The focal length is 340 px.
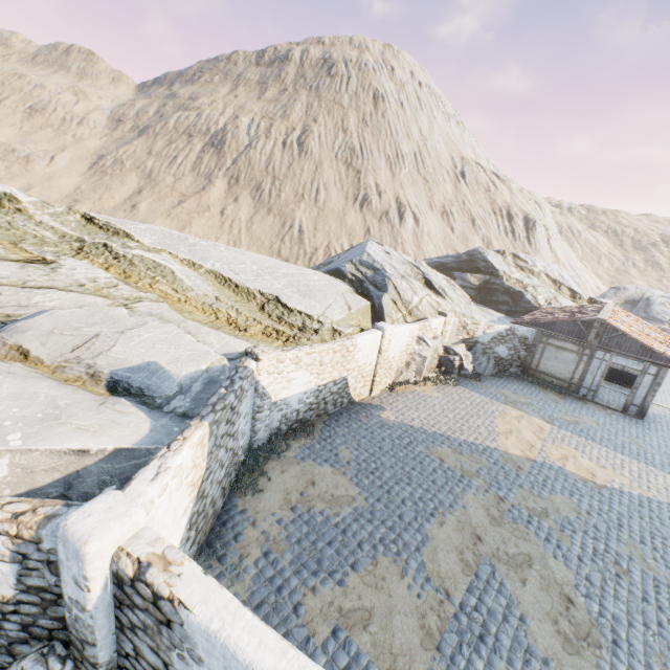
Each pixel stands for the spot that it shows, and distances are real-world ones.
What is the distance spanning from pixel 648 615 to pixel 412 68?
97548mm

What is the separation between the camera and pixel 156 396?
741 centimetres

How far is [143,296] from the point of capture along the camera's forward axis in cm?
1105

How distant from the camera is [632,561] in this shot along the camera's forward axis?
339 inches

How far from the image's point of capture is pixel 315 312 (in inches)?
599

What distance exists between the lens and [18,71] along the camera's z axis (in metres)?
72.1

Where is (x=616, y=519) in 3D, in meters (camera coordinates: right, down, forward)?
(8.36, 5.49, 9.96)

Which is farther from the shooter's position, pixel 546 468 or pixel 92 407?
pixel 546 468

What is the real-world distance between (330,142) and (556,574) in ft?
203

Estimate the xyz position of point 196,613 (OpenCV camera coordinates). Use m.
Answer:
(-1.40, 2.82, 3.38)

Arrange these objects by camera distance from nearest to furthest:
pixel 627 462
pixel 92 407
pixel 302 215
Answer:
pixel 92 407 < pixel 627 462 < pixel 302 215

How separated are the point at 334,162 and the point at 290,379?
52637 millimetres

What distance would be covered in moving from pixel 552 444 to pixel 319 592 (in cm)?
1135

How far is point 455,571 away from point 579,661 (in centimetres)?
237

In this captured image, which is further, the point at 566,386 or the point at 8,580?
the point at 566,386

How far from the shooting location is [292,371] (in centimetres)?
1058

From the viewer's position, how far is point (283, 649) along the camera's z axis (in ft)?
10.7

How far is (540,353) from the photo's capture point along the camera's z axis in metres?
19.7

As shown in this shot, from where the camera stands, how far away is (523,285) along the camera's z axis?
30906 millimetres

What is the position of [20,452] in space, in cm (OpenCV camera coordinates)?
(-461, 172, 491)

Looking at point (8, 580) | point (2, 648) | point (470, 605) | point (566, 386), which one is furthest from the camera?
point (566, 386)

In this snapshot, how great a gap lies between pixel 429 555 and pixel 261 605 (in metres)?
3.93
